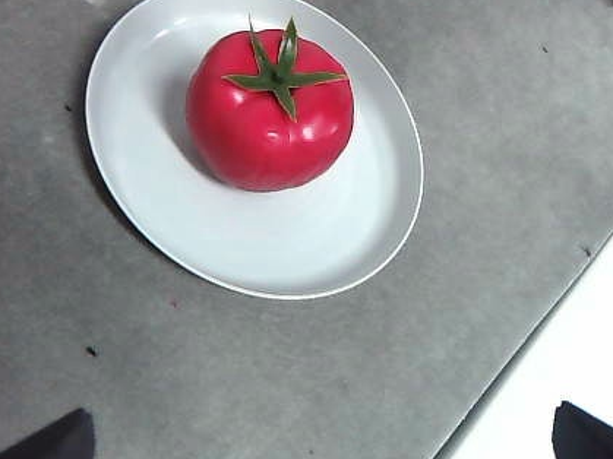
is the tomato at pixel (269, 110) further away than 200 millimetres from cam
yep
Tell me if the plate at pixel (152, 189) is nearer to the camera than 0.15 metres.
nope
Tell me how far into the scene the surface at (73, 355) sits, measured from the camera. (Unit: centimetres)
Roughly 29.1 centimetres.
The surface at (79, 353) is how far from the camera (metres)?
Somewhere near 0.293 metres.
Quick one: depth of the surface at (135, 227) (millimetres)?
Close to 325 millimetres.
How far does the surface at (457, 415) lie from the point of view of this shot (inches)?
Its depth is about 14.0 inches.
